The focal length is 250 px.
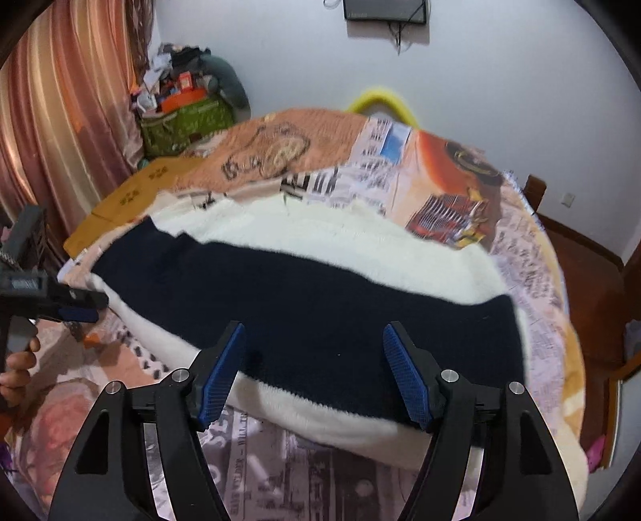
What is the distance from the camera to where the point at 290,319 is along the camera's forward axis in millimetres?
152

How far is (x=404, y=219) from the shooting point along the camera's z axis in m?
0.262

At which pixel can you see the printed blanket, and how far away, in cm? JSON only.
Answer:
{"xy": [436, 188], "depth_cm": 39.3}

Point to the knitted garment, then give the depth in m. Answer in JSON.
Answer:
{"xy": [304, 296], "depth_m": 0.164}

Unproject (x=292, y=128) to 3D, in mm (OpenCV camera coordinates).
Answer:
(-53, -351, 556)

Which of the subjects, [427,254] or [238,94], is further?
[238,94]

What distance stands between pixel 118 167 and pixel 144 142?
0.291 meters

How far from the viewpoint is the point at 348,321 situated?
14.7 cm

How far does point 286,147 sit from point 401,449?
57.4cm

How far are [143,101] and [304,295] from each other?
1928 mm

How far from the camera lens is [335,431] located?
10.7 centimetres

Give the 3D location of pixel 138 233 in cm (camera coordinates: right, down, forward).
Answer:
(-22.5, -4.3, 25.7)

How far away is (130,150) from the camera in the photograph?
1236mm

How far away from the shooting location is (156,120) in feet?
3.680

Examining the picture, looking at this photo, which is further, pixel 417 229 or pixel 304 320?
pixel 417 229

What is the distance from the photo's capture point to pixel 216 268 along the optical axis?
199 millimetres

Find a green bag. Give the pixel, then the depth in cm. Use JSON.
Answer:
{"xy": [185, 123], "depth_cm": 113.2}

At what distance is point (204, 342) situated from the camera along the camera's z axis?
0.148 meters

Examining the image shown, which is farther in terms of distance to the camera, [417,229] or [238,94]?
[238,94]

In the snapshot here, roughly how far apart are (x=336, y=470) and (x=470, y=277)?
0.570ft
